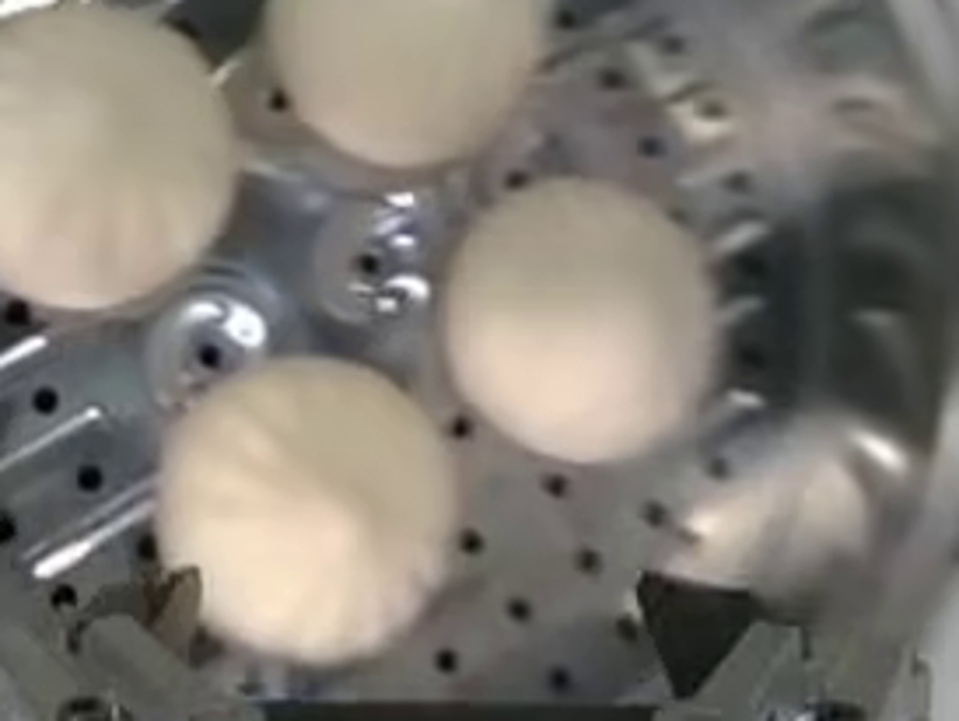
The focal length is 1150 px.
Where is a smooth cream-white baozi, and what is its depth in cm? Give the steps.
Pixel: (82, 155)
Edges: (17, 14), (138, 297)
Apparent span = sqrt((138 - 17)**2 + (297 - 14)**2) = 308 px
Actual span ~ 7.1 cm
Depth = focal length * actual span / apparent span = 1150 * 7.1 / 308 = 26.5 cm
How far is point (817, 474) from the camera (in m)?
0.32
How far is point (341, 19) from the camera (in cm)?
28.9
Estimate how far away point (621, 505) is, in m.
0.32
